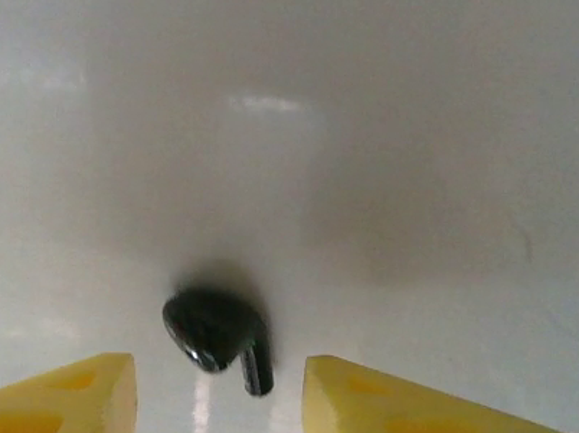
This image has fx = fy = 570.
**Width of the black earbud please.**
15 mm.

